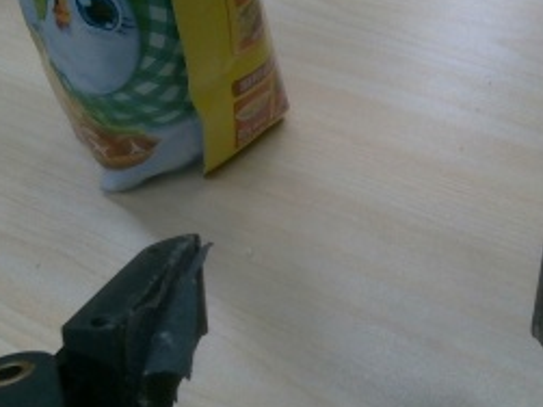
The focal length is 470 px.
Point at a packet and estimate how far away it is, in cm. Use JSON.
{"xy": [152, 40], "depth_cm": 11.6}
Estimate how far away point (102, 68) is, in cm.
12.2
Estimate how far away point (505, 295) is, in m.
0.150
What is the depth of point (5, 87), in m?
0.213
